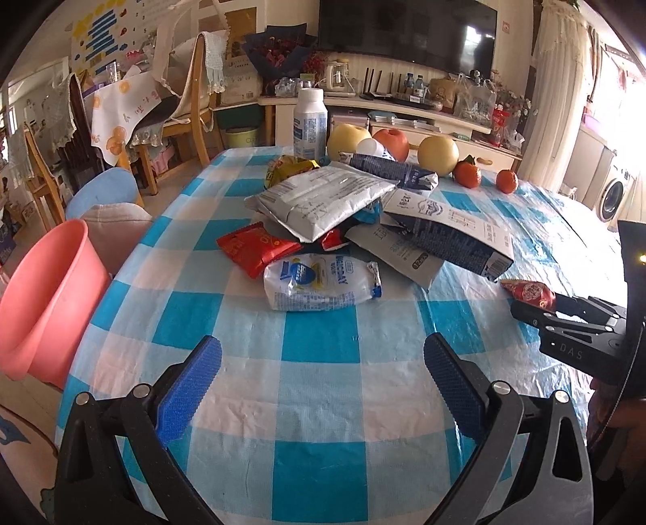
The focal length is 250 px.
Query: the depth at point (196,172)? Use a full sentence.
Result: The camera's distance to point (196,172) comes out to 142.0 cm.
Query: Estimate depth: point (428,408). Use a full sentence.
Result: From the viewpoint of this photo, point (428,408) is 13.8 cm away.
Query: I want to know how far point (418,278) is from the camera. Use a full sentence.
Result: Measured from the camera, point (418,278) is 20.7 cm away.
